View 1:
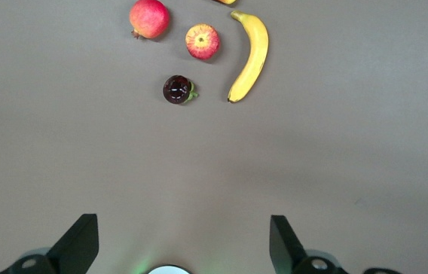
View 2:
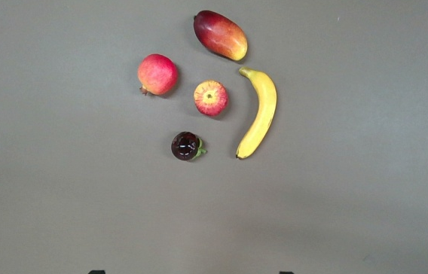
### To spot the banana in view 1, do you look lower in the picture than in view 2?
no

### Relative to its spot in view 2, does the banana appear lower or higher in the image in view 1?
higher

